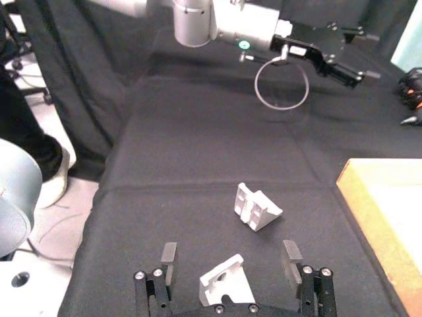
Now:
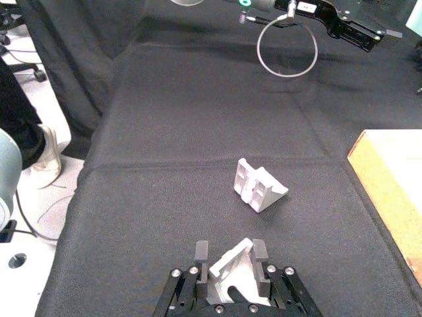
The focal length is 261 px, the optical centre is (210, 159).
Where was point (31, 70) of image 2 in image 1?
[41, 94]
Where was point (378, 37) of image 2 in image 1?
[359, 78]
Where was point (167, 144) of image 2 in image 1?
[175, 169]
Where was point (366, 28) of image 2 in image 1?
[349, 70]
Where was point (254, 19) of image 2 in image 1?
[252, 58]
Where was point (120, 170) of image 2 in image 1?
[133, 192]
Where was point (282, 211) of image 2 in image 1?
[277, 230]
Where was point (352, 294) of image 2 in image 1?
[339, 305]
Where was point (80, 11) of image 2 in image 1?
[93, 43]
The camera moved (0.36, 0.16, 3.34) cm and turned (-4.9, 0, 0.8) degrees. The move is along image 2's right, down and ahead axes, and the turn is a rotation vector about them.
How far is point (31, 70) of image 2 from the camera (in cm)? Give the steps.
Match in image 1: (41, 94)
Lens distortion: small
With the camera's turn undone = (41, 94) rotated by (4.9, 0, -0.8) degrees = (36, 72)
Disparity in x = 36 - 31 = 5 px, too small to triangulate
Estimated depth ≈ 142.6 cm
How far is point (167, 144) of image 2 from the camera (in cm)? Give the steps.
Match in image 1: (175, 169)
Lens distortion: small
With the camera's turn undone = (175, 169) rotated by (4.9, 0, -0.8) degrees = (175, 147)
Disparity in x = 175 - 167 = 8 px, too small to triangulate
Estimated depth ≈ 28.3 cm
